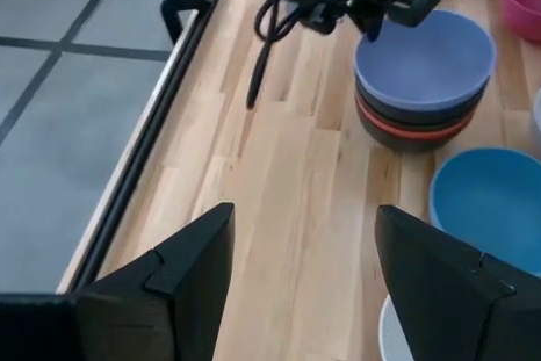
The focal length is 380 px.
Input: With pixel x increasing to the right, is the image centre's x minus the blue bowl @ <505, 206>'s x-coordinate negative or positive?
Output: negative
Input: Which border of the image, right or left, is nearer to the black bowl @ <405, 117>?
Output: right
